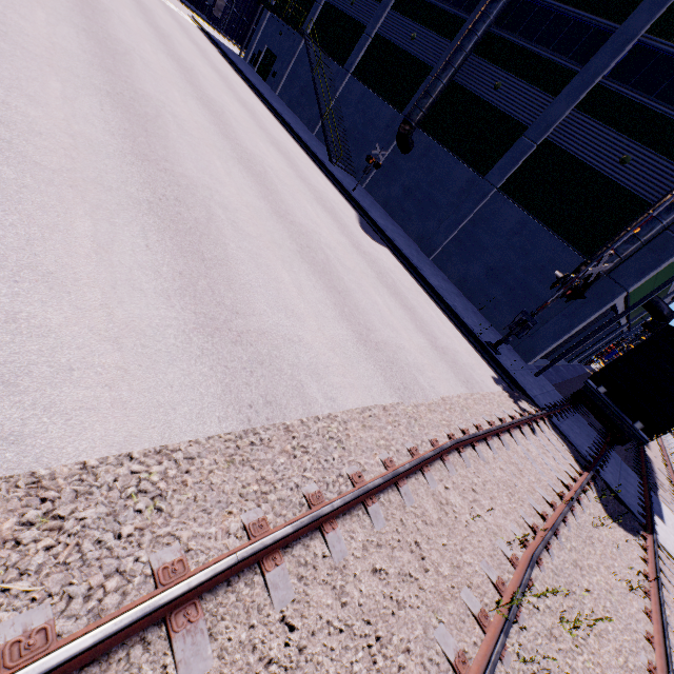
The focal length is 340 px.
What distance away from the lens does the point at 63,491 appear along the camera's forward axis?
2584 mm

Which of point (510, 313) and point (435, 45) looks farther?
point (435, 45)

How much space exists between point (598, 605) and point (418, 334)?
6958 mm

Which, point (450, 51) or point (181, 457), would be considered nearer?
point (181, 457)

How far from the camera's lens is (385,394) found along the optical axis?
266 inches

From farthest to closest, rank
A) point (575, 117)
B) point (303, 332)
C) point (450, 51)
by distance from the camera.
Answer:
point (450, 51)
point (575, 117)
point (303, 332)

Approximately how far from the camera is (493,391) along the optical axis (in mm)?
11180

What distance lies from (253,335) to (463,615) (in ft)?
15.3

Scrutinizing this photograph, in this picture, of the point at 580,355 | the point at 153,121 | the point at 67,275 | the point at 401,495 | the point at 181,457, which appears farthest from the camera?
the point at 580,355

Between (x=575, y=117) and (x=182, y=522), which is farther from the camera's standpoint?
(x=575, y=117)

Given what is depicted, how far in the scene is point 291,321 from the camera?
646cm

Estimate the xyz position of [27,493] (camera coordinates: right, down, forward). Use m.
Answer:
(-2.25, 1.14, 2.46)

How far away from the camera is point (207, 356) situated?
4.56 metres

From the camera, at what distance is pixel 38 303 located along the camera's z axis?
3605mm

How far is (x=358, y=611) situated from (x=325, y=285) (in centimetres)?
670

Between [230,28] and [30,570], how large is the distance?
64.5 m

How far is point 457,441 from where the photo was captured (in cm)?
651

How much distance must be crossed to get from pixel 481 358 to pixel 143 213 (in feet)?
39.1

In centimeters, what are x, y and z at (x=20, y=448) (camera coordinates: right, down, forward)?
(-253, 89, 269)

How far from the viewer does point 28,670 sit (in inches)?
69.1

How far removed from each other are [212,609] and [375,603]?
1737 mm

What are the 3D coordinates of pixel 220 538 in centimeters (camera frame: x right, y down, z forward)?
(-102, 176, 295)

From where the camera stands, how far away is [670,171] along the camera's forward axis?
1367 cm
